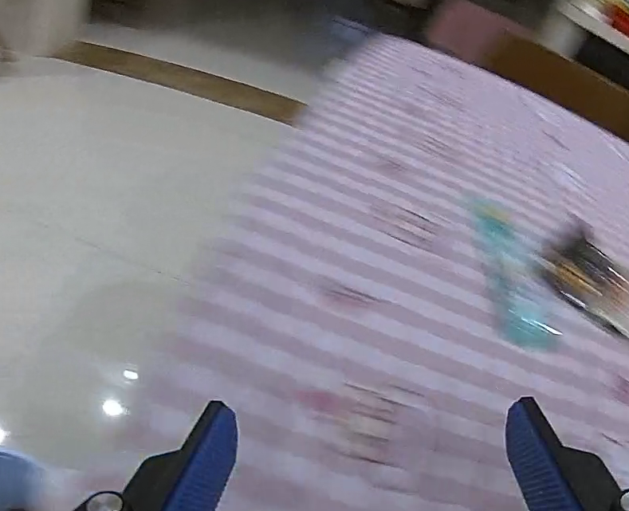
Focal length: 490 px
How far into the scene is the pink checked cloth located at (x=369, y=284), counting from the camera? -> Roughly 27.2 centimeters from the viewpoint.
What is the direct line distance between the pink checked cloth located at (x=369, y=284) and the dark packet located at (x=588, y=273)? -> Around 19.2 centimeters.
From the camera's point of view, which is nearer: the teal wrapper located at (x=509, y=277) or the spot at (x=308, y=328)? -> The spot at (x=308, y=328) is closer.
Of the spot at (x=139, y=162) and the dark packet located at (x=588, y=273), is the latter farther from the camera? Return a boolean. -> False
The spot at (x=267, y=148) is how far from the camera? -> Roughly 177.4 centimeters from the viewpoint.
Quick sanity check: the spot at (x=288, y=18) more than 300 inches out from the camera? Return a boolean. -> False
